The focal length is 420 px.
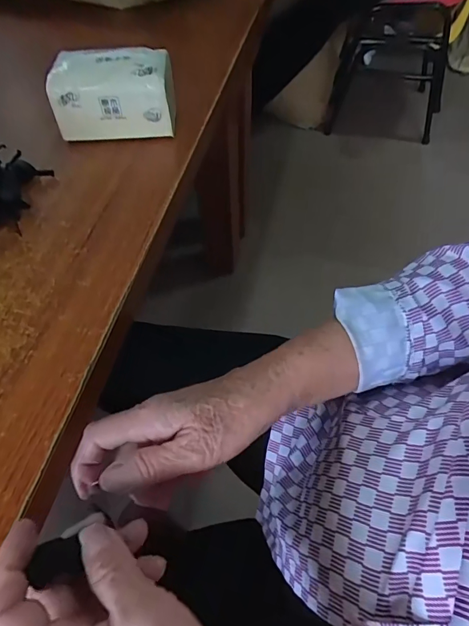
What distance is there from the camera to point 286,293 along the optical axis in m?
1.373

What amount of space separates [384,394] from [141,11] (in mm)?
760

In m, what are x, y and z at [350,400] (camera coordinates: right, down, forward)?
(0.091, 0.069, 0.330)

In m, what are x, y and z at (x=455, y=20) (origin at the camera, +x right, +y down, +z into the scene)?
(0.601, -0.795, 1.141)

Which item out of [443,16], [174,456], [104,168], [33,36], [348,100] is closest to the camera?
[174,456]

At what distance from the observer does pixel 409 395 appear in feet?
1.022

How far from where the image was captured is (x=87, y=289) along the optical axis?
0.383 metres

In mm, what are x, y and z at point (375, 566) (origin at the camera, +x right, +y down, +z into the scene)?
(80, 144, 238)

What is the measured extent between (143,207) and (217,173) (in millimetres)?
610

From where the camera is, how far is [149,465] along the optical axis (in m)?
0.247

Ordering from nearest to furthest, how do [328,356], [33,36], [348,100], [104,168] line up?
[328,356], [104,168], [33,36], [348,100]

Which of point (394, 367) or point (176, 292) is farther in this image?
point (176, 292)

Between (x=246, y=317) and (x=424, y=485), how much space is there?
3.833 feet

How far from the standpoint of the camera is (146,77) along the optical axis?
459 millimetres

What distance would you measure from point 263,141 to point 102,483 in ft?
4.742

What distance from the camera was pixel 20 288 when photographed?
384mm

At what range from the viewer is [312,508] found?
0.292 meters

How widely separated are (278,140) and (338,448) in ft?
4.590

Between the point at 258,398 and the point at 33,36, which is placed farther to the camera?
the point at 33,36

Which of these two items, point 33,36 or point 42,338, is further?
point 33,36

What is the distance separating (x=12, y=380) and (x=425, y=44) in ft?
4.574

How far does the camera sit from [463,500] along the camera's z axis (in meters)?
0.209

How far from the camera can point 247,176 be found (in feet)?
3.604
